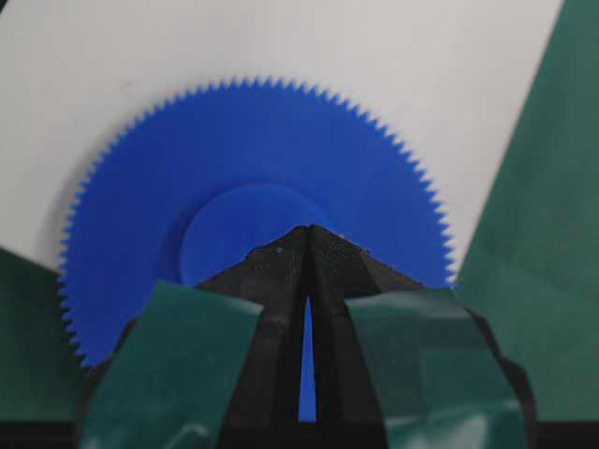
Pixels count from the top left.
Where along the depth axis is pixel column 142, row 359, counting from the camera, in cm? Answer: 7.2 centimeters
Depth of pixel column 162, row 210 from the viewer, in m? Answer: 0.216 meters
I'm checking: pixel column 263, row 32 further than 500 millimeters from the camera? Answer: Nope
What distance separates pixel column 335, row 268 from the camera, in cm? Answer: 11.0 centimeters
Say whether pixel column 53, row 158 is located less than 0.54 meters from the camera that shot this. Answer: Yep
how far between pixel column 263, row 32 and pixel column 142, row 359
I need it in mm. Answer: 194 millimeters
